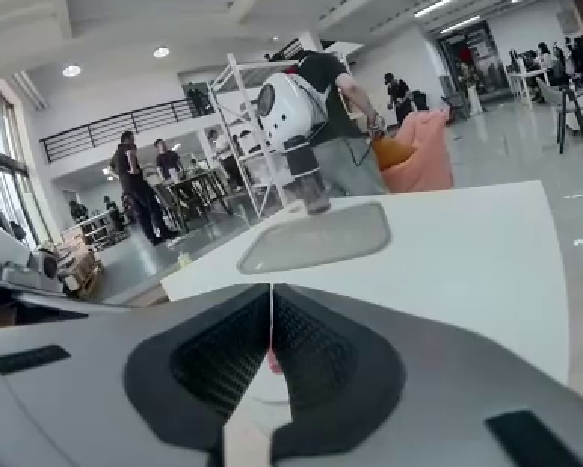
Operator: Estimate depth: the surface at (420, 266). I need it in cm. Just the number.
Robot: 35.4
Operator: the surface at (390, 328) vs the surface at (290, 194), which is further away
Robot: surface at (290, 194)
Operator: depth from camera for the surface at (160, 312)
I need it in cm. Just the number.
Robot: 7.9
